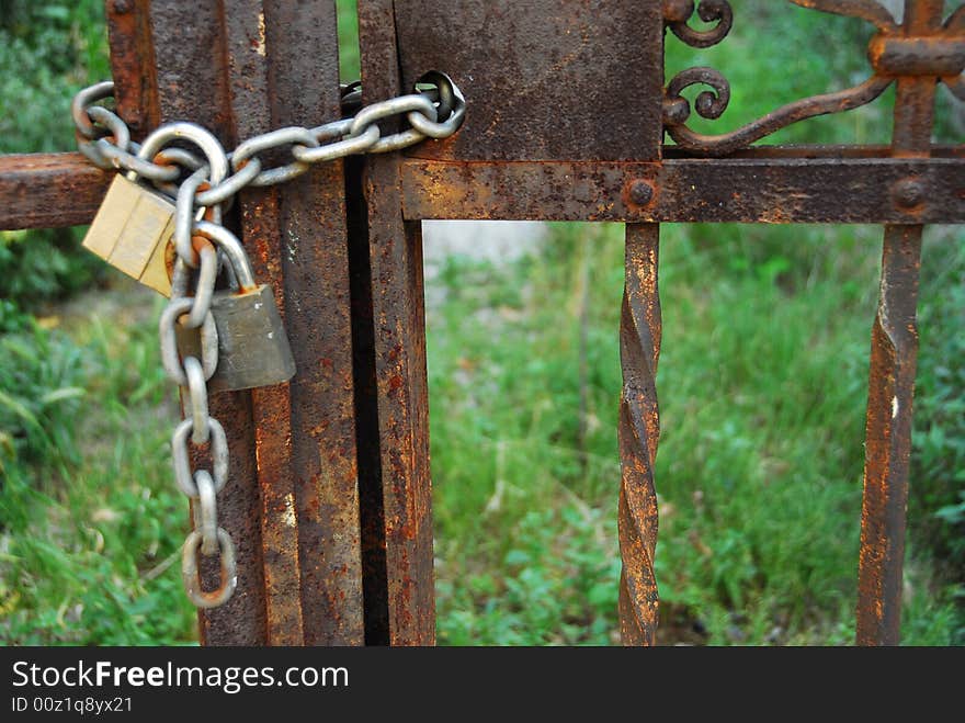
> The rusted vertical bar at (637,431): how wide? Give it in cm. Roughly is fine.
I'd put it at 2 centimetres.
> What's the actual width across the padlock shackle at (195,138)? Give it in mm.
About 42 millimetres across.
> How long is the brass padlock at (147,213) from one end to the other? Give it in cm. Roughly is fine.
My estimate is 8 centimetres.
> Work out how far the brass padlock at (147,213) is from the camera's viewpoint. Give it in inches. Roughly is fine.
Maybe 32 inches.
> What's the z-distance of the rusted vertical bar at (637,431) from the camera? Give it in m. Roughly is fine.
0.89 metres, roughly.
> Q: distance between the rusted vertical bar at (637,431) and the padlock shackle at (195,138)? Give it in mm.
Somewhere around 277 millimetres.
